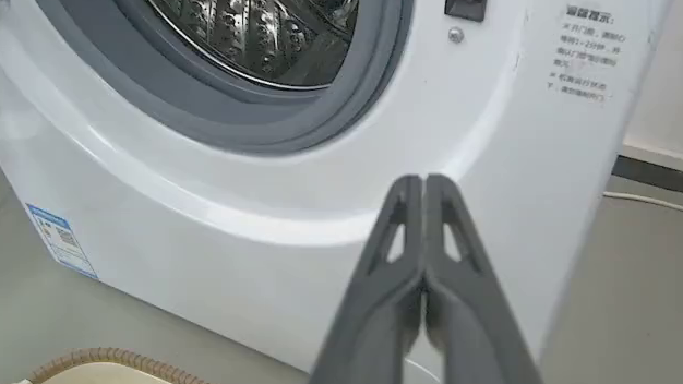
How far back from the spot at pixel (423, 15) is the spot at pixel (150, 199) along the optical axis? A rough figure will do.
0.23 m
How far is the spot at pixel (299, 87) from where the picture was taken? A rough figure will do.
0.49 m
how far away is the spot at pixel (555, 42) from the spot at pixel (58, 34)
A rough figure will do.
0.42 m
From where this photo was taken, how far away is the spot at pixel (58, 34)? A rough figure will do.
0.47 m
